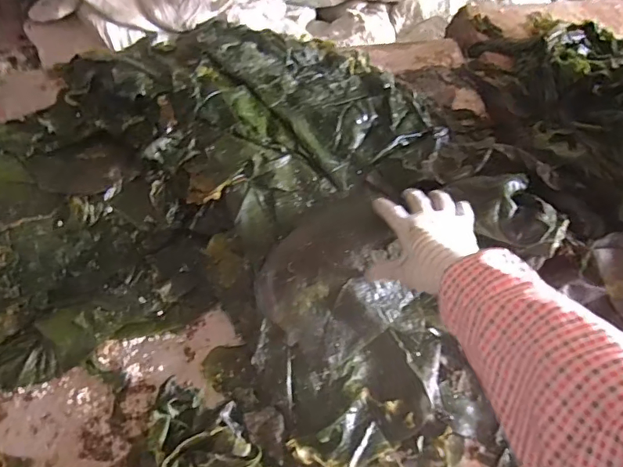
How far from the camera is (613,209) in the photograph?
64.4cm

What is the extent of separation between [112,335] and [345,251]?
0.318 m

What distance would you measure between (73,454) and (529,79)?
2.848 ft

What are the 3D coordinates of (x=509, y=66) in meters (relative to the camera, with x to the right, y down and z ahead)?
(0.349, -0.294, 0.855)

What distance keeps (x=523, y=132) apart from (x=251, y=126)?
41.5 cm

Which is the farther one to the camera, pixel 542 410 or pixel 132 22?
pixel 132 22

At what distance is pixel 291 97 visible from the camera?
75.3cm

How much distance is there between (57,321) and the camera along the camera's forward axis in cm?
61.0

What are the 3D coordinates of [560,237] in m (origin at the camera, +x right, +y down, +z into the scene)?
(0.307, 0.005, 0.596)

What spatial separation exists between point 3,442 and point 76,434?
0.081 metres

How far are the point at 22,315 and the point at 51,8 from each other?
4.687 ft

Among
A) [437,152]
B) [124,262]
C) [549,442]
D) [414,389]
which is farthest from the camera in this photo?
[437,152]

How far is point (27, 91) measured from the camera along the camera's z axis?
81.9cm

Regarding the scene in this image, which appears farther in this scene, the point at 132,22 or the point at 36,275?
the point at 132,22

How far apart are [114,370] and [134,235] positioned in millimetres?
183

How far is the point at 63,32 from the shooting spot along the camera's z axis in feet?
5.423

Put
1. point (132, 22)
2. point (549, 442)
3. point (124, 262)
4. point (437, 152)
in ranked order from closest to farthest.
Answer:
point (549, 442), point (124, 262), point (437, 152), point (132, 22)

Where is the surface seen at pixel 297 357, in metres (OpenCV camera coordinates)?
(-0.017, 0.153, 0.597)

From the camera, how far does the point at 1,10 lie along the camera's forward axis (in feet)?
5.924

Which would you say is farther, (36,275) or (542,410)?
(36,275)

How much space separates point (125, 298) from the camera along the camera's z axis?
2.067 ft

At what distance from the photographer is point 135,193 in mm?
688

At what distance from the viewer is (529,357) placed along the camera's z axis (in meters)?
0.377
